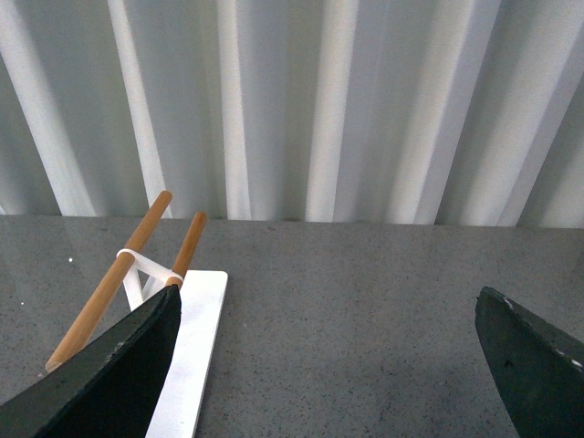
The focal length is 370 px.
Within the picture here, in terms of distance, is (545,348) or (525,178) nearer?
(545,348)

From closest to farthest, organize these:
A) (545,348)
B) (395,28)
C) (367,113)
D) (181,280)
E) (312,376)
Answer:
(545,348), (181,280), (312,376), (395,28), (367,113)

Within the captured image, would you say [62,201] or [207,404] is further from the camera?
[62,201]

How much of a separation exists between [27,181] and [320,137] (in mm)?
526

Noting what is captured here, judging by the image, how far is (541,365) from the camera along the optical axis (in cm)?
7.7

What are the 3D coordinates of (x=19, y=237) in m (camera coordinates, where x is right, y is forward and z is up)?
(-0.445, 0.590, -0.022)

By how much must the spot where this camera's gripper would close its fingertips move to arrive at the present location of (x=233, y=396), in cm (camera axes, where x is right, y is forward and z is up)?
(-6.8, 26.3, -15.2)

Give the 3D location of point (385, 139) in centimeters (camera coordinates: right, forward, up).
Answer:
(15.8, 61.3, 14.4)

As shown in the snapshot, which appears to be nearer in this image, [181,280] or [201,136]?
[181,280]

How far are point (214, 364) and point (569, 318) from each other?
1.534ft

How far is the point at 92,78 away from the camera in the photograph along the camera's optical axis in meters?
0.550

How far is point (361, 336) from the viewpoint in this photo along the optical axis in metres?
0.440

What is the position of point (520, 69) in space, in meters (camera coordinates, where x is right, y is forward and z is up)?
(0.346, 0.544, 0.234)

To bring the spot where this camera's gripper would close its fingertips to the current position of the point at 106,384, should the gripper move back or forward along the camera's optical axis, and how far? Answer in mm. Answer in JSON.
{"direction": "back", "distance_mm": 35}

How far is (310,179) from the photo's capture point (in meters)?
0.633

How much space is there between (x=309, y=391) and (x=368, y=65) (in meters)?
0.442

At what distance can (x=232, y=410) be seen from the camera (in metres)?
0.353

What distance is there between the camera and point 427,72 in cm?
54.0

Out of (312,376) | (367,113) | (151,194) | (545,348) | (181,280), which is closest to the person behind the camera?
(545,348)

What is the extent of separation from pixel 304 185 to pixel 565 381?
0.590m

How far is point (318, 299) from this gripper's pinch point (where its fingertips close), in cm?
39.9

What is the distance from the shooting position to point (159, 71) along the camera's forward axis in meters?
0.519

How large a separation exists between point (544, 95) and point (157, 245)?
63.9 centimetres

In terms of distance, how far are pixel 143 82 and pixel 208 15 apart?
13.1 cm

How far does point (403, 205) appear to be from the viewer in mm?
664

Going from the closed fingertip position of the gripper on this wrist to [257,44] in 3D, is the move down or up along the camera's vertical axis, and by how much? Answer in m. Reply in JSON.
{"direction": "up", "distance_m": 0.270}

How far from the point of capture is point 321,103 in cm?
55.7
